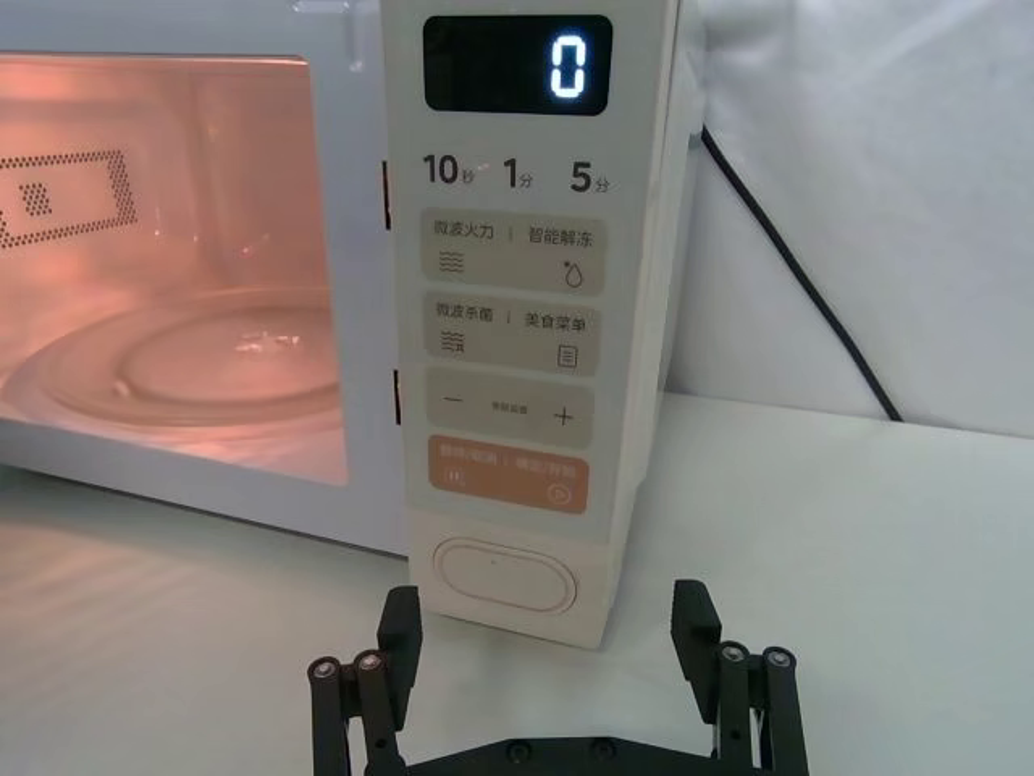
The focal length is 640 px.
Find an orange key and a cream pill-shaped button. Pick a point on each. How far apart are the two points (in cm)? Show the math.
Orange key: at (509, 472), depth ≈ 22.5 cm
Cream pill-shaped button: at (504, 579), depth ≈ 24.7 cm
Offset in the image plane ≈ 4.4 cm
Depth offset = 24.7 − 22.5 = 2.2 cm
Distance = √(offset in the image plane² + depth offset²) = √(4.4² + 2.2²) = 4.9 cm
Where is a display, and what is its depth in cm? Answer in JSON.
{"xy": [517, 67], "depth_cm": 17.2}
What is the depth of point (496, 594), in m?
0.252
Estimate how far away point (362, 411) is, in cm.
23.4
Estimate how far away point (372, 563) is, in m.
0.311
